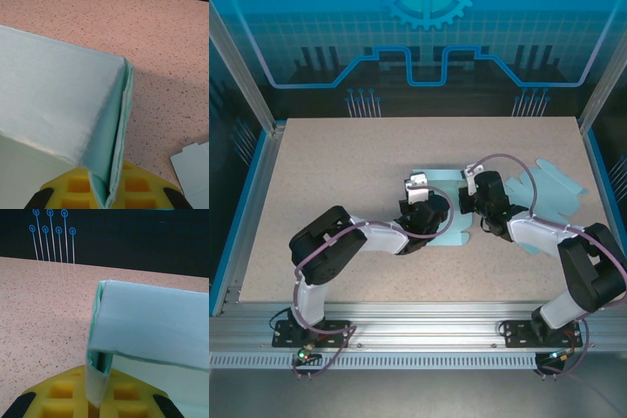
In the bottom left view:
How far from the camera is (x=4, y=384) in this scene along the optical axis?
0.641ft

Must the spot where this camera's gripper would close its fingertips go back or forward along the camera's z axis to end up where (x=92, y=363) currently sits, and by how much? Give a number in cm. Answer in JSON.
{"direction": "back", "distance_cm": 3.4}

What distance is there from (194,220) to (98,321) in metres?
0.42

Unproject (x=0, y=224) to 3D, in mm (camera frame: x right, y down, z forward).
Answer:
(-281, -241, 433)

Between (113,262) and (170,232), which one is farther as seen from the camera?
(113,262)

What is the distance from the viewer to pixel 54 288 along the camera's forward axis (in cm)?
36.8

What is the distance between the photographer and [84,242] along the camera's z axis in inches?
17.05

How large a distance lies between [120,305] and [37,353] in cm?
20.5

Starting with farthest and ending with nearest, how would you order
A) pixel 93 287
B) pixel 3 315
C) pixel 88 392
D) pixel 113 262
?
1. pixel 113 262
2. pixel 93 287
3. pixel 3 315
4. pixel 88 392

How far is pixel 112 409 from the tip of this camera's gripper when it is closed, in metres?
0.04

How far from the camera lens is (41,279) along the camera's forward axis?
15.52 inches

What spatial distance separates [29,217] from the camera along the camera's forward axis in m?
0.41

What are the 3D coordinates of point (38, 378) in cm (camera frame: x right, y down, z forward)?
(-8.2, 8.1, 20.5)

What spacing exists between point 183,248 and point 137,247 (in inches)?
4.08

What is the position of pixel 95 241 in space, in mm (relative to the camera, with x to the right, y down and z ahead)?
(-24, -183, 427)

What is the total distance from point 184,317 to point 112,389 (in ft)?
0.13

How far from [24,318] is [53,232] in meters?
0.26

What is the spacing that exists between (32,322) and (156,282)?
291mm

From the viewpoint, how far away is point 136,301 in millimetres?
67

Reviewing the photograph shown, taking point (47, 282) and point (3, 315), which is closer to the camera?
point (3, 315)

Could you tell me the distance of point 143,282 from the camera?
1.331ft

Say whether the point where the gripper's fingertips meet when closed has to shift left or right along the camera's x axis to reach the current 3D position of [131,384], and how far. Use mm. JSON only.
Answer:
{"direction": "right", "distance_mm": 17}

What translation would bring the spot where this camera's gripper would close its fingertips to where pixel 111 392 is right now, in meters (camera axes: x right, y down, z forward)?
(0.008, -0.004, -0.028)

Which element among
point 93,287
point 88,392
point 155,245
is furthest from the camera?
point 155,245

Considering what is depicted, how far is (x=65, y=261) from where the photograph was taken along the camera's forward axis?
47.0 cm

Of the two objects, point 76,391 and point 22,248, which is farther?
point 22,248

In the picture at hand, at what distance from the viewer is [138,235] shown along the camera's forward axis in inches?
15.97
